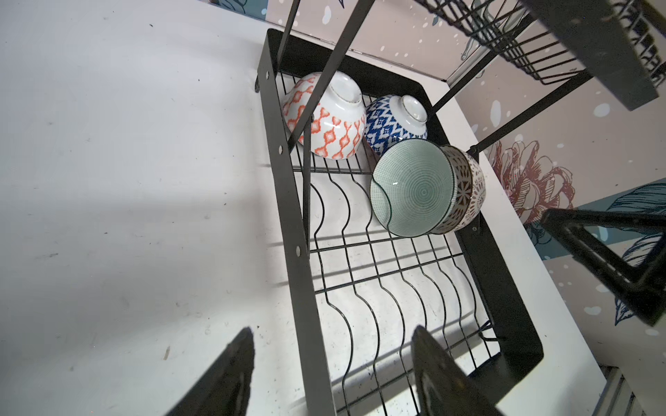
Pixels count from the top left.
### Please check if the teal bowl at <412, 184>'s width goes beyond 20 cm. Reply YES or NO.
NO

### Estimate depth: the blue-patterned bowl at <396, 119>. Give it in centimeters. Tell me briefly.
The range from the camera to the blue-patterned bowl at <396, 119> is 32.8 cm.

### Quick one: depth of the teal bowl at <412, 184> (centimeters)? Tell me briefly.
From the viewpoint of this photo, the teal bowl at <412, 184> is 30.3 cm away.

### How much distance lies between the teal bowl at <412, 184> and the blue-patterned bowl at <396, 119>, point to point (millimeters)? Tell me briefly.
The teal bowl at <412, 184> and the blue-patterned bowl at <396, 119> are 92 mm apart.

